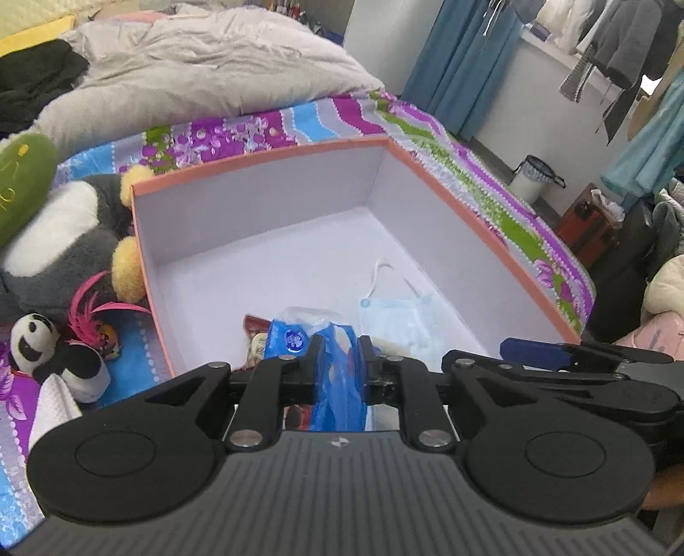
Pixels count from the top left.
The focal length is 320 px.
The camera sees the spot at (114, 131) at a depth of 0.376 m.
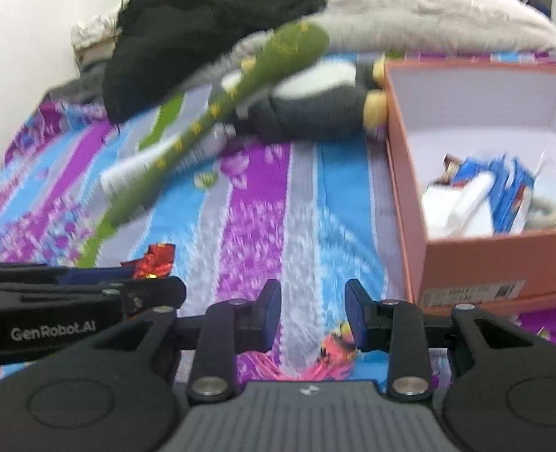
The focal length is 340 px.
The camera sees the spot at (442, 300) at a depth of 0.254 m.
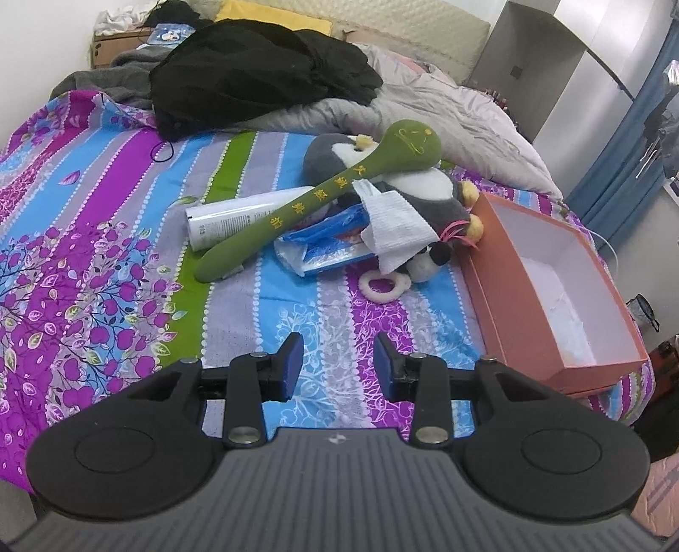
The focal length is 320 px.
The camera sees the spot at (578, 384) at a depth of 0.335 m.
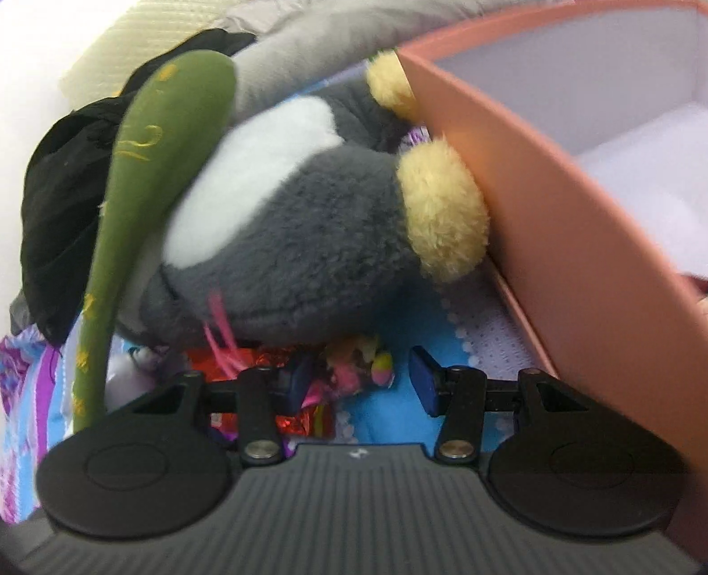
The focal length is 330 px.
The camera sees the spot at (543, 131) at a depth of 0.165 m.
